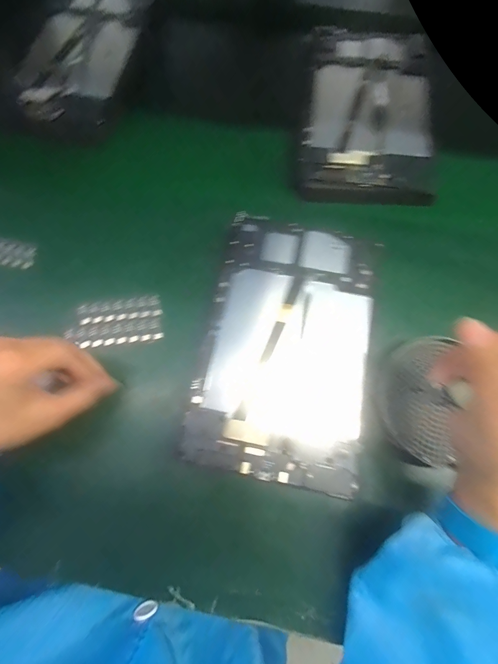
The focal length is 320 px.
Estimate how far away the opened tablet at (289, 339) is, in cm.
29.0
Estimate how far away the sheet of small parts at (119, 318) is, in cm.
31.9
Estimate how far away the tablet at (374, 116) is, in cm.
37.7
